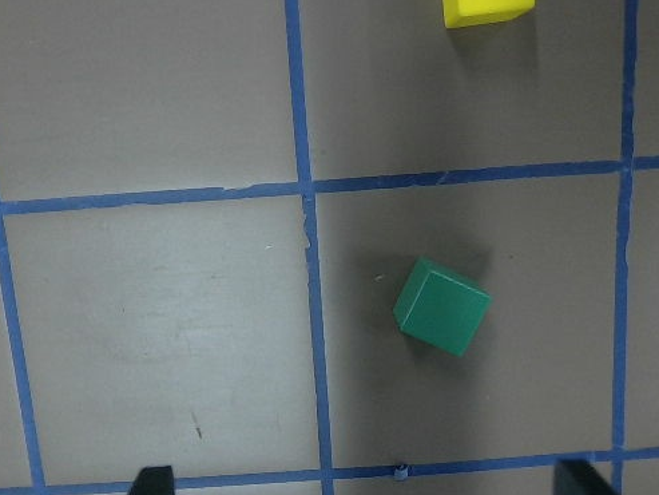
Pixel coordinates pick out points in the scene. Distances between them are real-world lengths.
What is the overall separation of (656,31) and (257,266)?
339 millimetres

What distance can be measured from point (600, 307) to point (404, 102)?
222mm

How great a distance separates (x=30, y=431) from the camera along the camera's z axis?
0.499m

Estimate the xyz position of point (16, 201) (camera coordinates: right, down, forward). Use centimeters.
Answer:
(-23.7, -3.5, 46.4)

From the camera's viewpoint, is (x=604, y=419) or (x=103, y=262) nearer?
(x=103, y=262)

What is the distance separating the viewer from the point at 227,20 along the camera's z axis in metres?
0.445

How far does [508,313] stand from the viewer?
491mm

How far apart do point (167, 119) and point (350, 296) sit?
0.631 ft

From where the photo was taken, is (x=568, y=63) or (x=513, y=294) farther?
(x=513, y=294)

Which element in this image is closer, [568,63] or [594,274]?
[568,63]

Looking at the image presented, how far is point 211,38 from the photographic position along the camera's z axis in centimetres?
44.7

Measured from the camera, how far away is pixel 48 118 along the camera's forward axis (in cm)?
45.4

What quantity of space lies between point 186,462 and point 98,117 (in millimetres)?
284

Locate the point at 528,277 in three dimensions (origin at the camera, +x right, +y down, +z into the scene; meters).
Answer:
(0.154, 0.023, 0.486)

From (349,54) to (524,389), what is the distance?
297mm

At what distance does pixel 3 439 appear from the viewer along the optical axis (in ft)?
1.639

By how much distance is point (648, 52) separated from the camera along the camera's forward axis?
1.501 ft

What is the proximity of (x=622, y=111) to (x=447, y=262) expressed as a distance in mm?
169

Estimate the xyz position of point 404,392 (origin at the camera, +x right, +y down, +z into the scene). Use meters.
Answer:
(0.060, 0.117, 0.501)

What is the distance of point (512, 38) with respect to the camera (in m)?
0.453

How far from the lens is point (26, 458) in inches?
19.81
